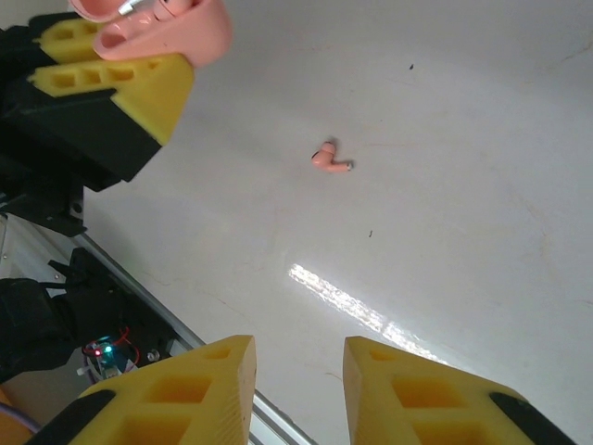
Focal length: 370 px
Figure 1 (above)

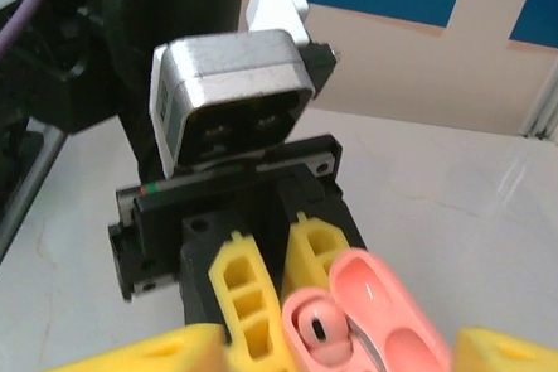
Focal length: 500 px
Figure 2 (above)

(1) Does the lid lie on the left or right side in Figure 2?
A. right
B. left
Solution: A
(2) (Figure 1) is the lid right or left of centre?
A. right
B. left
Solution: B
